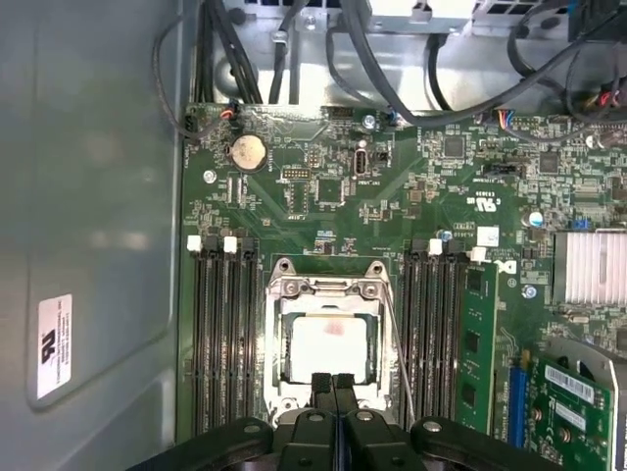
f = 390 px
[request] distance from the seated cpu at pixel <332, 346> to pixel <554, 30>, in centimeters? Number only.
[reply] 24.4
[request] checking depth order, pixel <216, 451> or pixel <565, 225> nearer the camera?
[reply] pixel <216, 451>
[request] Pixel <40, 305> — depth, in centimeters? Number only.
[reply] 11.6
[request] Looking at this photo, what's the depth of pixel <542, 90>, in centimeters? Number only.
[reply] 24.4
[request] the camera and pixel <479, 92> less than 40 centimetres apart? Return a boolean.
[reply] true
